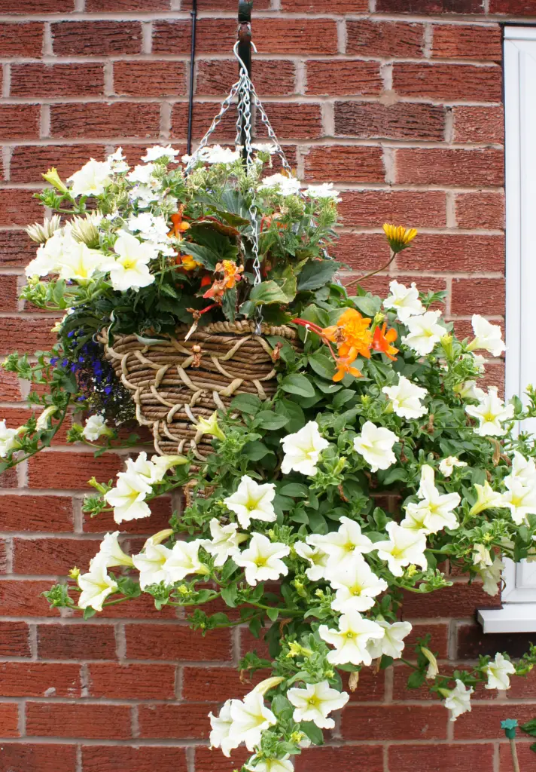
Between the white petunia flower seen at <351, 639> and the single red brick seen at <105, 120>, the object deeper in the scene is the single red brick.
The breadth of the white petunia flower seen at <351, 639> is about 0.09 metres.
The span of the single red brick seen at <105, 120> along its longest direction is 0.24 metres.
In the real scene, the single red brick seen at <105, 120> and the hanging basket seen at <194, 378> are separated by 0.84 metres, point to point.
